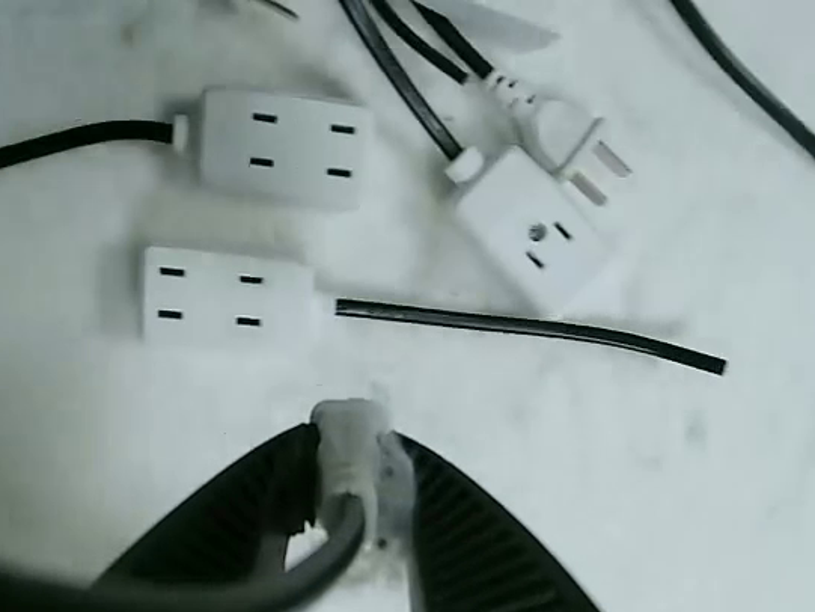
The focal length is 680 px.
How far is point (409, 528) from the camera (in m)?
0.114
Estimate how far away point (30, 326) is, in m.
0.205
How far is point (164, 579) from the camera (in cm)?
9.4
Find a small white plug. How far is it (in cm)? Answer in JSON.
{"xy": [562, 134], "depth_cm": 21.0}
